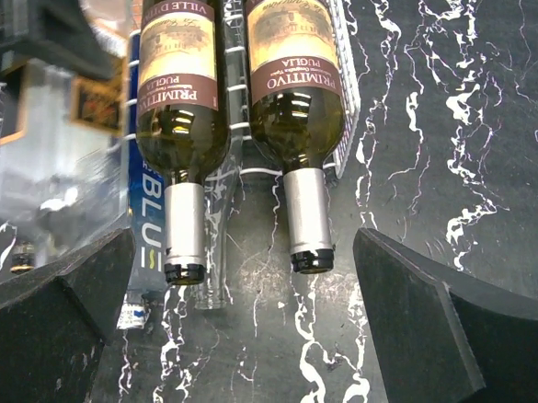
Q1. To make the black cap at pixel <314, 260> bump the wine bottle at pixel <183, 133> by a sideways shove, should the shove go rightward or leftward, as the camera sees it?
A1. leftward

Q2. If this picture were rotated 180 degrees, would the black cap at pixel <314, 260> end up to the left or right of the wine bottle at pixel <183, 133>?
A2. left

